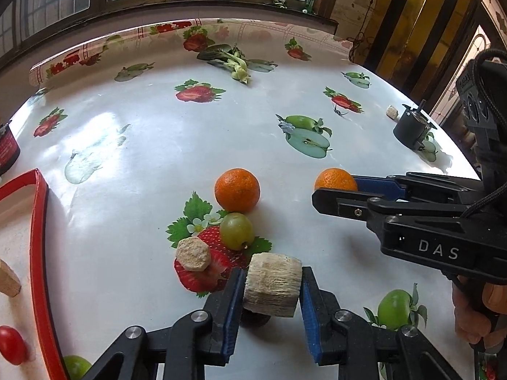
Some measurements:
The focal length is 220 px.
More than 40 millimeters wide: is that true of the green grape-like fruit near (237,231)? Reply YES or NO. NO.
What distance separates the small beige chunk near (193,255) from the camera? It's roughly 141 millimeters from the lens.
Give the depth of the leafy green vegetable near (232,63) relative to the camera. The depth is 333 millimeters.
